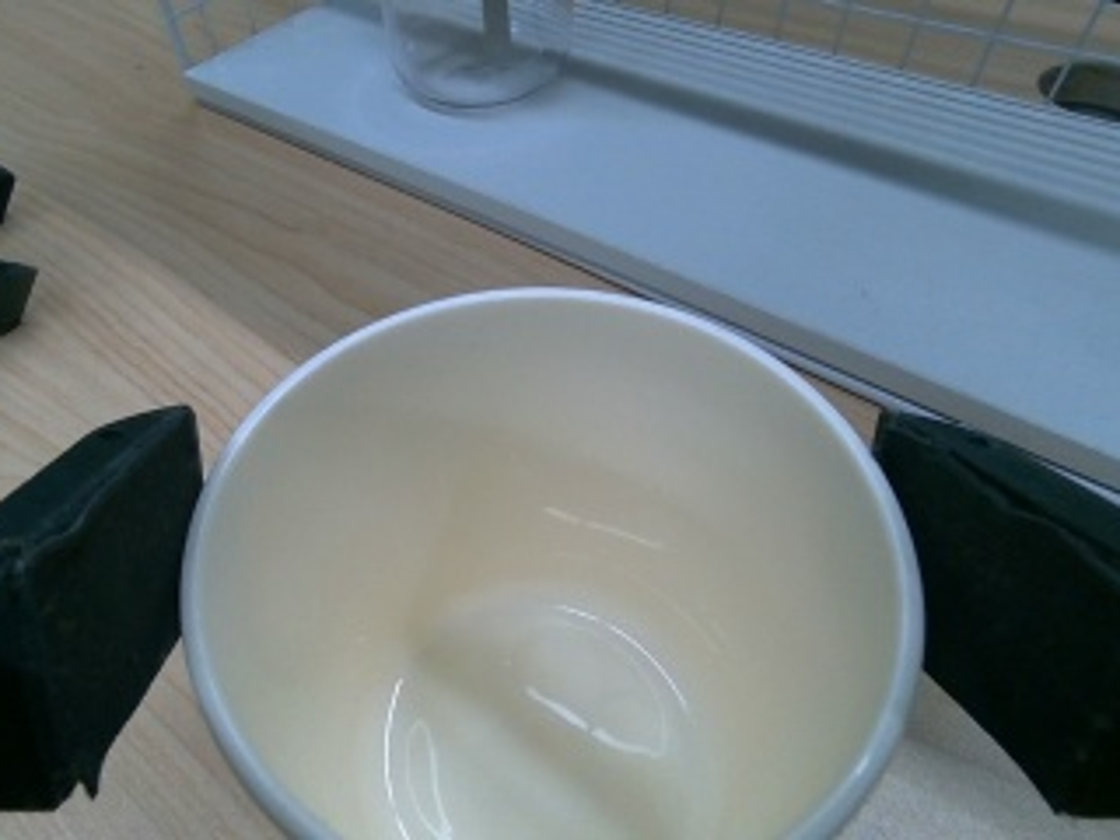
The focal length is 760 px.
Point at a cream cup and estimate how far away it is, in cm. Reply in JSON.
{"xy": [551, 579], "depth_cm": 12.6}
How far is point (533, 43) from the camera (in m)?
0.27
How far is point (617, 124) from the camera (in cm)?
27.9
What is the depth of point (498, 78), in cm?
28.0
